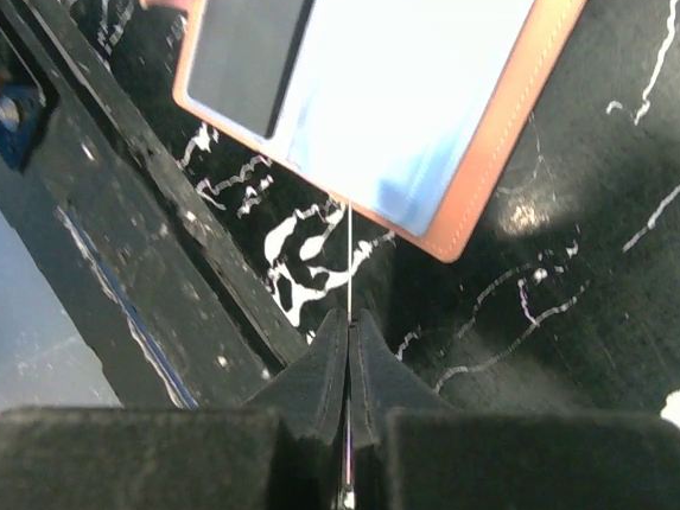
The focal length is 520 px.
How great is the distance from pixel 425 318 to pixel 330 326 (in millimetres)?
83

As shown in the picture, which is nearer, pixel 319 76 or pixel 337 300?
pixel 319 76

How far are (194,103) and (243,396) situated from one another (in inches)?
5.85

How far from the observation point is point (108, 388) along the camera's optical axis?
1.097 ft

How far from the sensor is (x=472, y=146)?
0.174 meters

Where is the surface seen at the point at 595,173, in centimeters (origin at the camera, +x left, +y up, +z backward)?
(-8.1, 2.6, -16.0)

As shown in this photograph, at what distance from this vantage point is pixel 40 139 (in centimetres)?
33.0

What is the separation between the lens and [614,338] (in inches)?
6.53

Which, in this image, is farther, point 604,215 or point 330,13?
point 330,13

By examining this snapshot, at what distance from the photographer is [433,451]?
0.032m

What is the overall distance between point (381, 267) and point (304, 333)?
5.4 centimetres

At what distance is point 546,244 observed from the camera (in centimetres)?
17.2

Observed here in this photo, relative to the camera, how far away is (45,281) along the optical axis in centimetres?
35.4

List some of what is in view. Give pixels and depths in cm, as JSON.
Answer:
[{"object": "card", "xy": [348, 255], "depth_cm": 21.7}]

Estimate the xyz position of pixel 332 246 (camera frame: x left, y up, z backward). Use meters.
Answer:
(0.003, 0.004, -0.220)

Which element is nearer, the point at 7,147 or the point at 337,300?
the point at 337,300

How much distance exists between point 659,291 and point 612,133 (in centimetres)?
5.1

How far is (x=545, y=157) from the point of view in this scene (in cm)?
16.8
